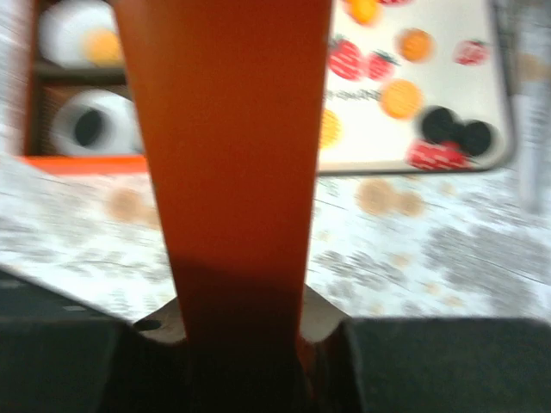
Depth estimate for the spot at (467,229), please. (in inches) 17.7 inches
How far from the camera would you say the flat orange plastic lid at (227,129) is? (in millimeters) 58 millimeters
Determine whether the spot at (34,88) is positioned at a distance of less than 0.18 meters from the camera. no
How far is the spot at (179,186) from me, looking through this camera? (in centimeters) 6.4 centimeters
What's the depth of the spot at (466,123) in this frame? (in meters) 0.471 meters
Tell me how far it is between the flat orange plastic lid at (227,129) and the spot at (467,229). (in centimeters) 45.8 centimeters
